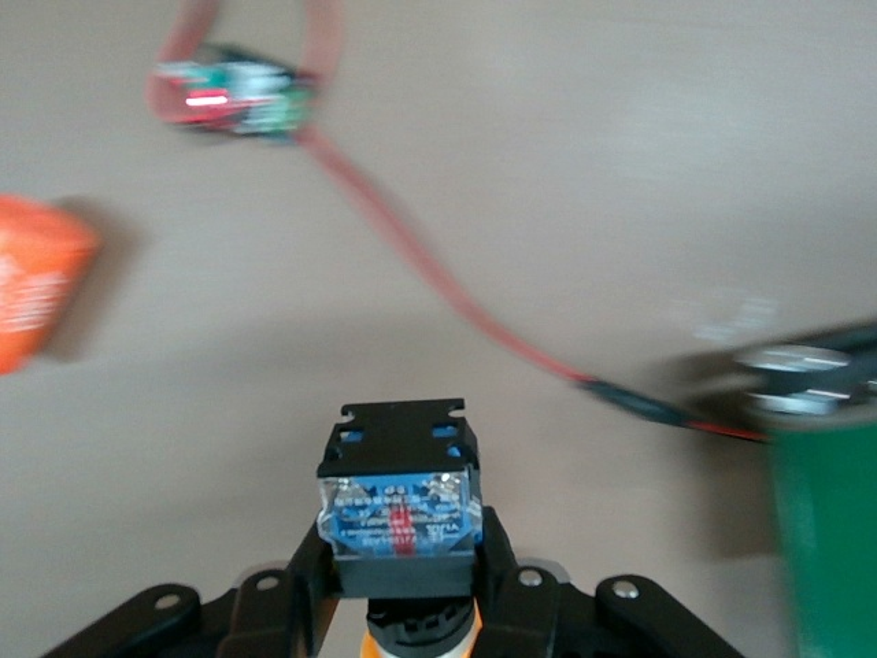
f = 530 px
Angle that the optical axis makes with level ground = 80°
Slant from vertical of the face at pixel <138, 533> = 90°
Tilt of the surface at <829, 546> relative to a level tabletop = 6°
